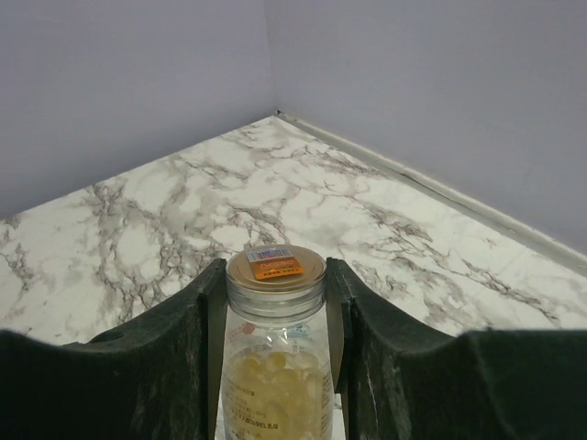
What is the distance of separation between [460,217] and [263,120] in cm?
42.6

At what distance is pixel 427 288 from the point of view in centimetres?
37.7

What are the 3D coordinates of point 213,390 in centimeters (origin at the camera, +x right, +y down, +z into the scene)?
(-2.6, 5.4, 11.4)

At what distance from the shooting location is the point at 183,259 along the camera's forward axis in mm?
434

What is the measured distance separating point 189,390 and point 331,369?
6.4 centimetres

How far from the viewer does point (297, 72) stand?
672 millimetres

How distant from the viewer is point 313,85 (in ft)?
2.152

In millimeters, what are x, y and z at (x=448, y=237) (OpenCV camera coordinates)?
(183, 19, 431)

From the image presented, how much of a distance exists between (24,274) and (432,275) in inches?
18.84

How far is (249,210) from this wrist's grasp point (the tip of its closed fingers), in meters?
0.355

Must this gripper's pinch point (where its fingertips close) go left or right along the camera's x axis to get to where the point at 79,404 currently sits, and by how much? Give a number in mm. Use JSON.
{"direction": "left", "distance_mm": 22}

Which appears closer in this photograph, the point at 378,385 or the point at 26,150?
the point at 378,385

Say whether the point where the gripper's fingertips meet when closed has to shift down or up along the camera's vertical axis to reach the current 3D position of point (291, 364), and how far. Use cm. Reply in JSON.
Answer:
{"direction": "down", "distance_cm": 3.2}

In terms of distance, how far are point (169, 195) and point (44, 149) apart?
20.8 centimetres

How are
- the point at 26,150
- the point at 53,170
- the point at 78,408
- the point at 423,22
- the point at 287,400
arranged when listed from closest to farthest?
the point at 78,408, the point at 287,400, the point at 423,22, the point at 26,150, the point at 53,170

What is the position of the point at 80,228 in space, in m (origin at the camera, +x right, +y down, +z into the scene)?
(-0.296, 0.010, 0.494)

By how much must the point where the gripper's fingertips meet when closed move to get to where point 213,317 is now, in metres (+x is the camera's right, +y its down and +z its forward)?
(-0.019, 0.012, -0.036)

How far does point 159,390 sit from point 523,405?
60 mm

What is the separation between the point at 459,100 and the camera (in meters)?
0.442

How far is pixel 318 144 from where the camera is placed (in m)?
0.629

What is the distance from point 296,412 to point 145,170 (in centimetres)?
55.5

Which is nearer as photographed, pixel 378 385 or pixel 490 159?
pixel 378 385

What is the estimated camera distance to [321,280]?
0.437 ft

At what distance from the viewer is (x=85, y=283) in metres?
0.414

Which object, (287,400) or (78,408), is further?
(287,400)

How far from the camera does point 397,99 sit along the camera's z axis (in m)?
0.517

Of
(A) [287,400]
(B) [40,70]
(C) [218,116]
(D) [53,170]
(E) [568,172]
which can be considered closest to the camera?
(A) [287,400]
